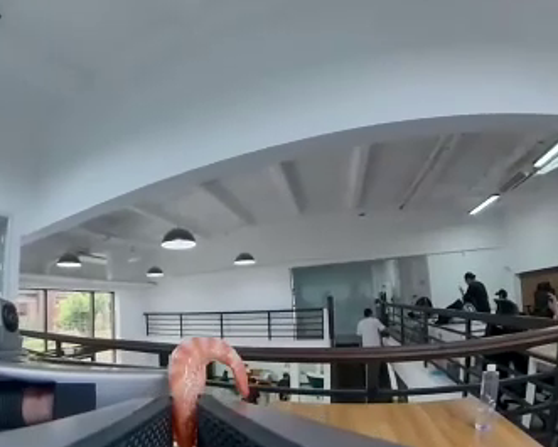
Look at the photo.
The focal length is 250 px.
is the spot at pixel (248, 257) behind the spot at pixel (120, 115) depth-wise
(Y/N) Y
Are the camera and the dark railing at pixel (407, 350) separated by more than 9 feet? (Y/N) N
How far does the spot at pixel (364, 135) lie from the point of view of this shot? Estimated at 5 feet.
